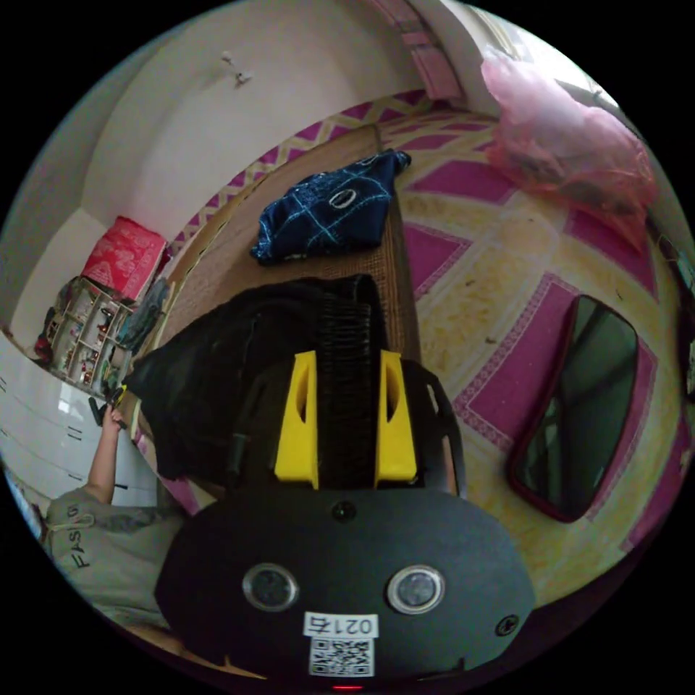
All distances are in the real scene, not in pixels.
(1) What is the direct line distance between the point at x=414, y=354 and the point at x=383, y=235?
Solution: 0.239 m
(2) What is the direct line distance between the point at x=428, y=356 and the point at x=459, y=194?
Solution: 0.383 m
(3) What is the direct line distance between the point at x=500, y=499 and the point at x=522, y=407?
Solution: 0.099 m
